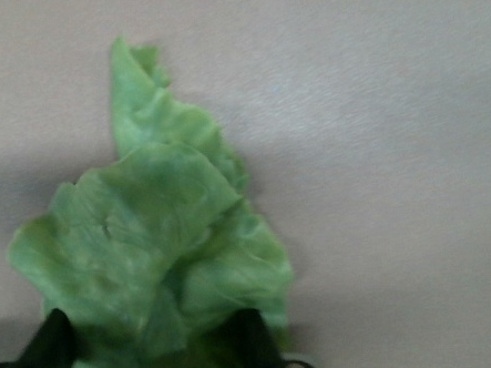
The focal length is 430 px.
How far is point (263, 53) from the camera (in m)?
0.147
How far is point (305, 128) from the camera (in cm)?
14.7
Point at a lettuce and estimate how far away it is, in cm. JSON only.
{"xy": [151, 248], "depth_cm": 13.3}
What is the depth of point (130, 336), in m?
0.134
